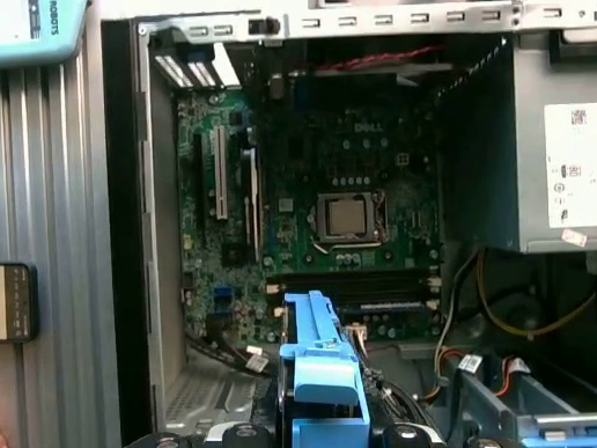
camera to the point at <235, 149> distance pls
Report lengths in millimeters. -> 430
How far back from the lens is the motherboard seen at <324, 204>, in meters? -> 0.430
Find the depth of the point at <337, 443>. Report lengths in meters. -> 0.122
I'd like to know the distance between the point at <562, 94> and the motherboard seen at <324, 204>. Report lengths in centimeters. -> 21.0
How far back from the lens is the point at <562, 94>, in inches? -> 11.5
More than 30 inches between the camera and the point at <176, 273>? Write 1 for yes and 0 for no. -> 0
